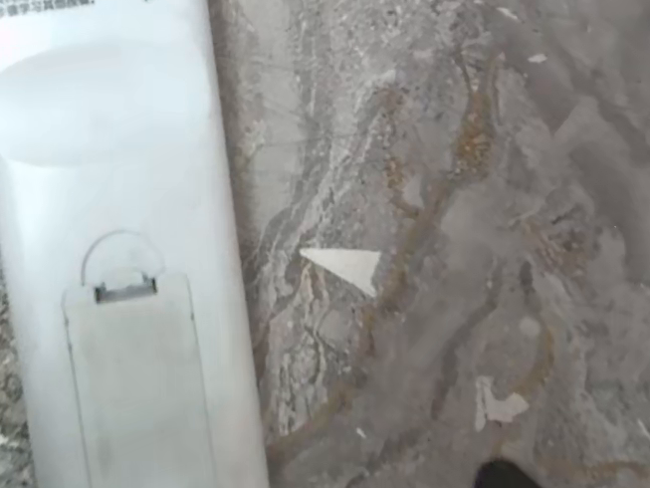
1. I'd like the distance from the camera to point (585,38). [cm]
Approximately 17.0 centimetres.
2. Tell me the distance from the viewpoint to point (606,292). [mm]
Approximately 186 millimetres.
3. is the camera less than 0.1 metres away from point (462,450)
No.
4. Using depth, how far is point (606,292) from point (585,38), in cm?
Approximately 5.7 centimetres.
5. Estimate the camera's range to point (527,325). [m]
Approximately 0.181 metres.
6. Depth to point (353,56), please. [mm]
Approximately 153 millimetres.
